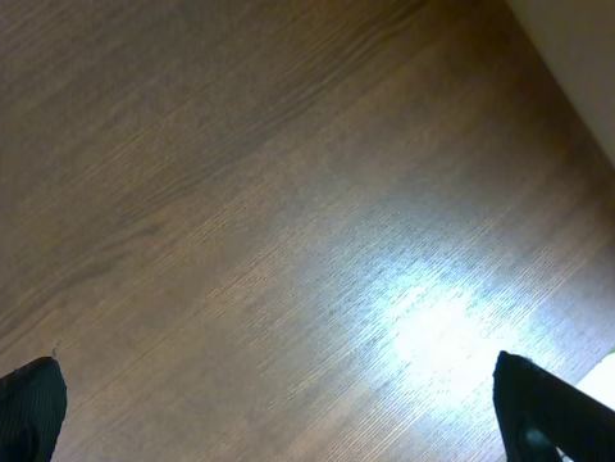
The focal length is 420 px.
In the depth comparison of point x=505, y=393 and point x=429, y=122, the closer one is point x=505, y=393.
Measured from the camera, point x=128, y=163 is 12.7 in away.
The image puts point x=552, y=31 at a depth of 15.6 in.
